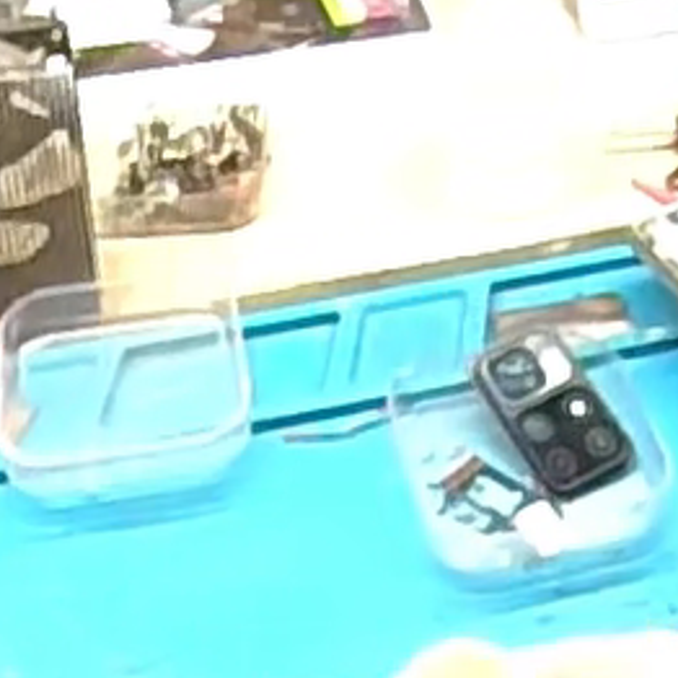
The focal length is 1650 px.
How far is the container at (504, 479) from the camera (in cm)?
41.4
